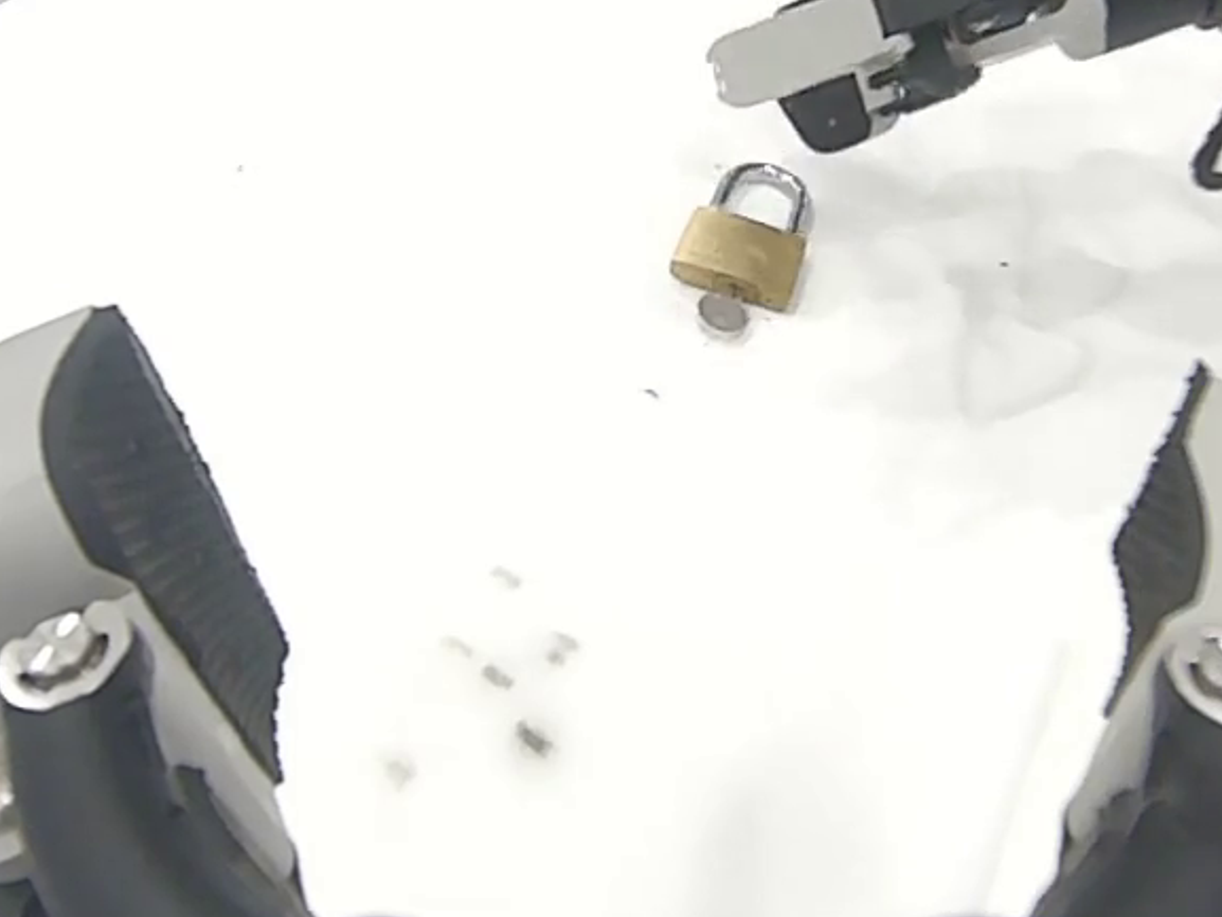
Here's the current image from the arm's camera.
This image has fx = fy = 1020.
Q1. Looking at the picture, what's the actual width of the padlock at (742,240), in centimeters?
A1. 4.2

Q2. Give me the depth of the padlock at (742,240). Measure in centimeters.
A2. 35.3

